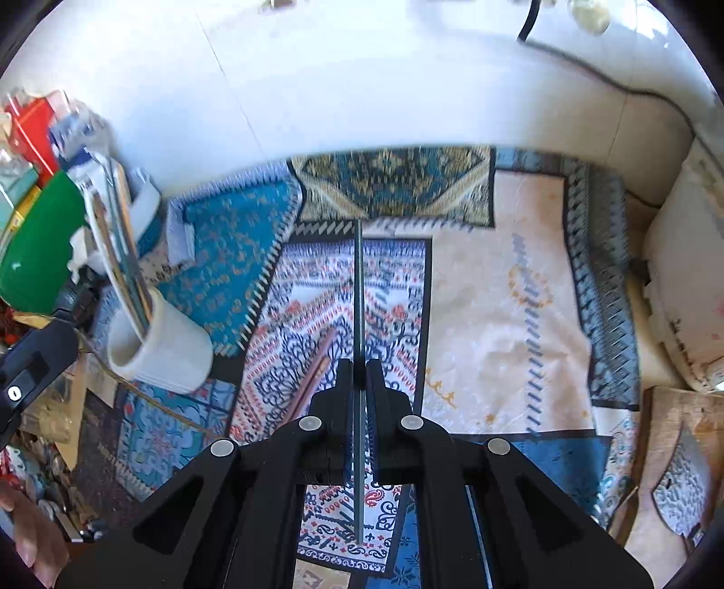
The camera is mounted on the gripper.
From the lens, point (235, 89) is about 23.6 cm away.
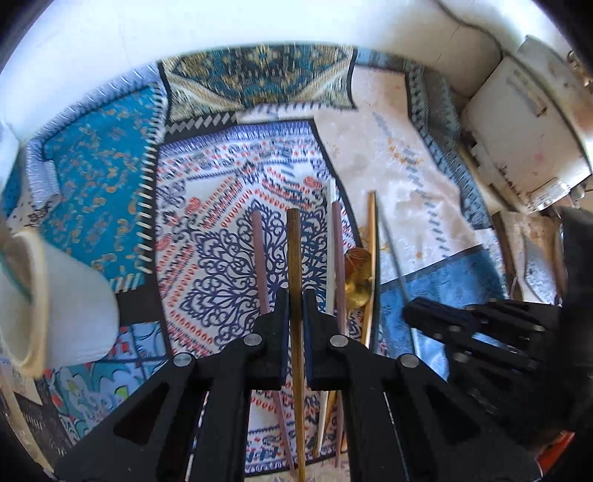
From the lens, point (287, 49) is about 20.2 cm away.
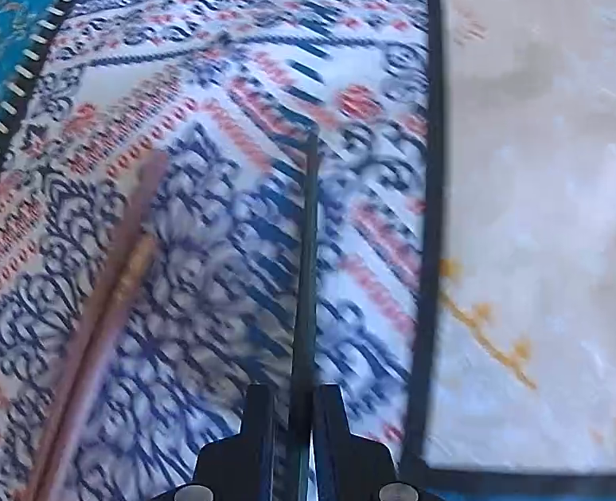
From the lens, point (546, 26) is about 15.0 cm away.
